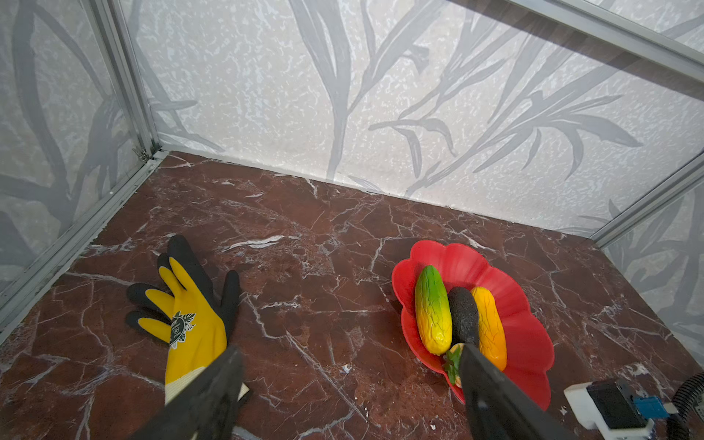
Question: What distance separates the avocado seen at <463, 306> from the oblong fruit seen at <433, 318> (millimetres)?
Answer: 58 mm.

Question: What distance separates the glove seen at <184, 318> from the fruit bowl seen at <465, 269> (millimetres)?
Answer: 445 mm.

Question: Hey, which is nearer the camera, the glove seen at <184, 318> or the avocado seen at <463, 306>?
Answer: The glove.

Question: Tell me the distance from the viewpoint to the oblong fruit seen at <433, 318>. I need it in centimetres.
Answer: 35.4 cm.

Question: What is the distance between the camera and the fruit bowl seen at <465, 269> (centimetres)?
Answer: 46.5 cm.

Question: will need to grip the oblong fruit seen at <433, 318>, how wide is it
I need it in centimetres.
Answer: 4.9 cm.

